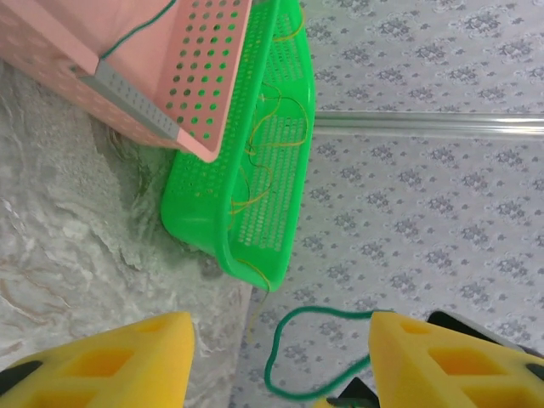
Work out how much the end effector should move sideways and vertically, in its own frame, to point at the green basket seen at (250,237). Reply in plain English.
Move 4.7 cm left and 20.8 cm down.

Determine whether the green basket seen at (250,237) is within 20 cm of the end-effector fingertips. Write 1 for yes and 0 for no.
0

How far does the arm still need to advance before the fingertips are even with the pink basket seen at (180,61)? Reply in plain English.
29.6 cm along the approach axis.

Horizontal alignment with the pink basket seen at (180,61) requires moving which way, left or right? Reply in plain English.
Left, judging by the image.

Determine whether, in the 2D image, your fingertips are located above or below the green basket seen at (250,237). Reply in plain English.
The fingertips appear below the green basket seen at (250,237) in the 2D image.

